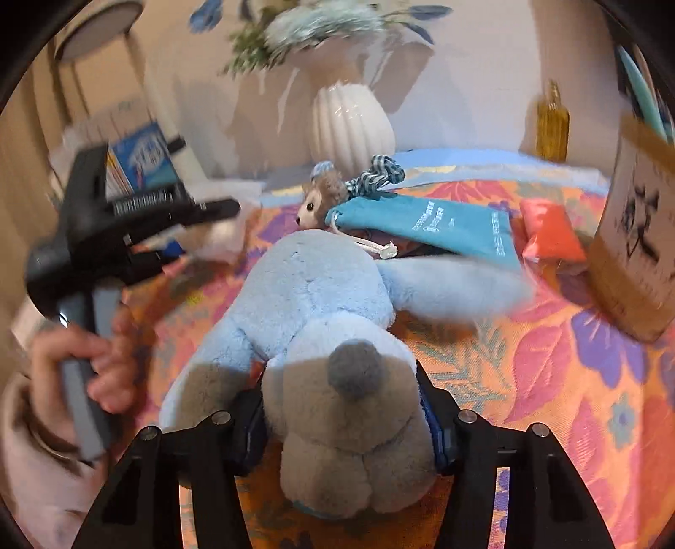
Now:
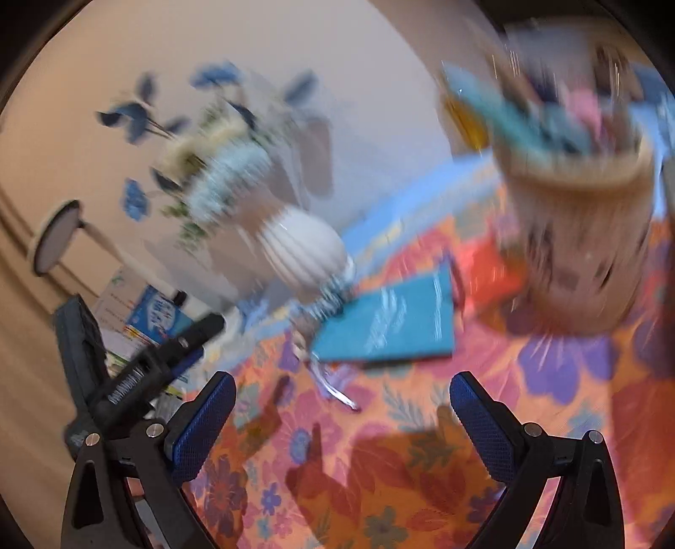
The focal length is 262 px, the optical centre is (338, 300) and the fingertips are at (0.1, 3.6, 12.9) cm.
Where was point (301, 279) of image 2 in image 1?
[341, 155]
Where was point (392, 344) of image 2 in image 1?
[443, 234]
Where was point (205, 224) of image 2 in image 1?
[279, 47]
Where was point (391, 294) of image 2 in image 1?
[438, 206]
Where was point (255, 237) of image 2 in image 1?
[315, 90]
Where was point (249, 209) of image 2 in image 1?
[330, 58]
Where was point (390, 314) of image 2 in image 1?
[436, 218]
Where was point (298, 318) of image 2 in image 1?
[329, 173]
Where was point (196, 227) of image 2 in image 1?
[262, 52]
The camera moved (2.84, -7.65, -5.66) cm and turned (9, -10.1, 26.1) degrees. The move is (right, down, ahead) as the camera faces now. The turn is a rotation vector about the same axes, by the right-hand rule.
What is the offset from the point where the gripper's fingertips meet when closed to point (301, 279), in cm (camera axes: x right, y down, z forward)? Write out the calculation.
Match in image 1: (341, 155)
Lens distortion: too large to triangulate
Depth ≈ 30.4 cm
Right of the camera = (x − centre x) × depth / focal length = (301 − 338) × 30.4 / 262 = -4.3 cm
Down from the camera = (y − centre y) × depth / focal length = (279 − 300) × 30.4 / 262 = -2.4 cm
From the fingertips = (right, down, depth) − fingertips = (-4.3, -2.4, 30.4) − (0.1, 3.6, 12.9) = (-4.4, -6.0, 17.5) cm
Is that point where the fingertips would close? no
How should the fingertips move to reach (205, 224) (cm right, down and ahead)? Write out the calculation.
Match in image 1: (279, 47)
Lens distortion: too large to triangulate
Depth ≈ 24.1 cm
Right of the camera ≈ -14.0 cm
Down from the camera ≈ -8.0 cm
From the fingertips = (right, down, depth) − fingertips = (-14.0, -8.0, 24.1) − (0.1, 3.6, 12.9) = (-14.1, -11.6, 11.2) cm
Is that point where the fingertips would close? no
